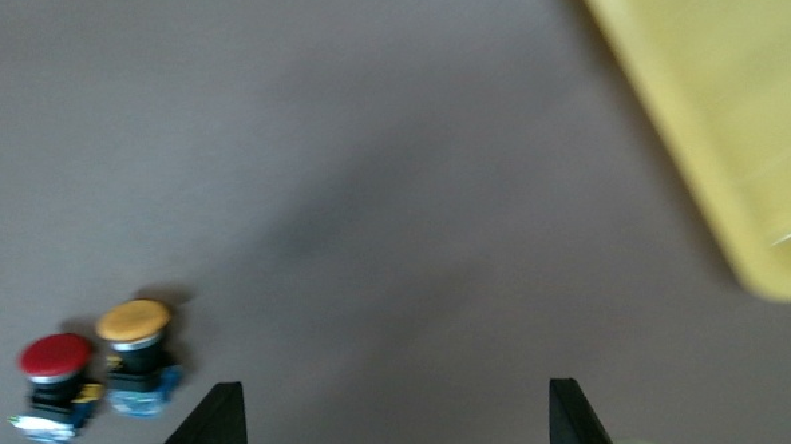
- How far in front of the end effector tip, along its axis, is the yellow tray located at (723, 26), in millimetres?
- 124 millimetres.
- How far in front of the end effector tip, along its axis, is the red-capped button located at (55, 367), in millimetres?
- 178 millimetres.
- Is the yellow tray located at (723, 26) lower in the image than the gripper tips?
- No.
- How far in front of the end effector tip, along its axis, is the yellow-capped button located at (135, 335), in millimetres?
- 168 millimetres.
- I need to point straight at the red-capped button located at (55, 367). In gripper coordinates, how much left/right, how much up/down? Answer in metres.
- 0.242 metres left, then 0.073 metres down.
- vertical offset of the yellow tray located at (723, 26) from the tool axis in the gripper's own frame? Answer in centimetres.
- 13.9 centimetres up.
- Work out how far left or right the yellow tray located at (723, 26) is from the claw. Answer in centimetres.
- 16.7 centimetres right.
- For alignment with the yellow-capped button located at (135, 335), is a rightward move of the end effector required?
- No.
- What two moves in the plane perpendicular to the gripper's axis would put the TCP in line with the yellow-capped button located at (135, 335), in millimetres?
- 180 millimetres left, then 47 millimetres down.
